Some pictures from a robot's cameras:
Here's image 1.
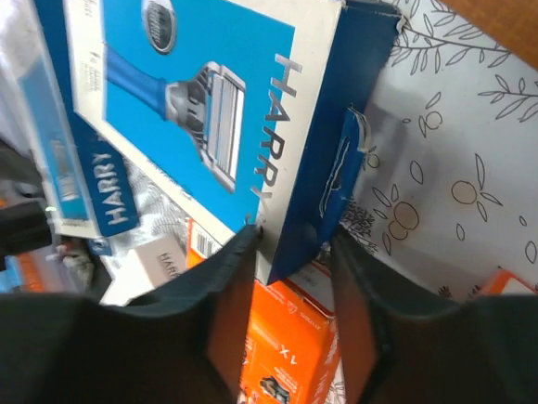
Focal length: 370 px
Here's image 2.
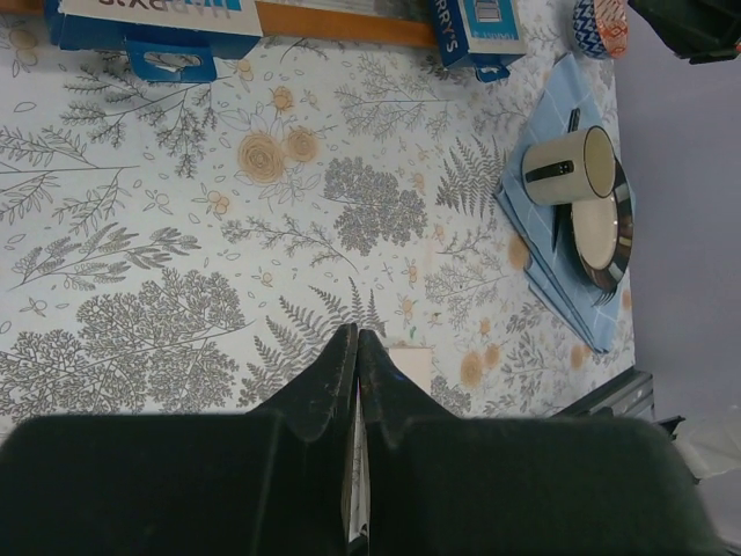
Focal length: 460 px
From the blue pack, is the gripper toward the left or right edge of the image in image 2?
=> right
